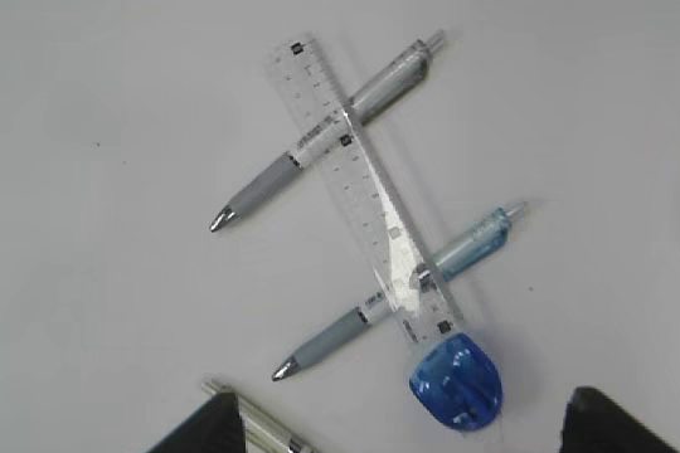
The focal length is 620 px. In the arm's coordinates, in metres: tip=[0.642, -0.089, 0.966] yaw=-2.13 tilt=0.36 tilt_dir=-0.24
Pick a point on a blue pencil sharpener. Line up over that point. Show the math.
Blue pencil sharpener: pixel (457, 380)
Going straight down, the gripper lands at: (435, 302)
Error right in the picture ≈ 0.011 m
Error up in the picture ≈ -0.035 m
Picture right, in the arm's axes = (cos(yaw), sin(yaw)) = (cos(-2.13), sin(-2.13)) = (-0.531, -0.848)
Picture up, in the arm's axes = (-sin(yaw), cos(yaw)) = (0.848, -0.531)
Move = error right × picture right + error up × picture up = 0.011 × (-0.531, -0.848) + (-0.035) × (0.848, -0.531) = (-0.036, 0.009) m
Goal = tip + move = (0.642, -0.089) + (-0.036, 0.009) = (0.606, -0.080) m
Length of the move = √((-0.036)² + 0.009²) = 0.037 m
Lined up before moving (within 0.02 m)? 0.037 ≥ 0.02, so no
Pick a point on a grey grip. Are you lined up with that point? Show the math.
Grey grip: pixel (281, 170)
Going straight down, the gripper lands at: (435, 302)
Error right in the picture ≈ -0.075 m
Error up in the picture ≈ 0.063 m
Picture right, in the arm's axes = (cos(yaw), sin(yaw)) = (cos(-2.13), sin(-2.13)) = (-0.531, -0.848)
Picture up, in the arm's axes = (-sin(yaw), cos(yaw)) = (0.848, -0.531)
Move = error right × picture right + error up × picture up = -0.075 × (-0.531, -0.848) + 0.063 × (0.848, -0.531) = (0.093, 0.030) m
Goal = tip + move = (0.642, -0.089) + (0.093, 0.030) = (0.735, -0.059) m
Length of the move = √(0.093² + 0.030²) = 0.098 m
Lined up (within 0.02 m)? 0.098 ≥ 0.02, so no
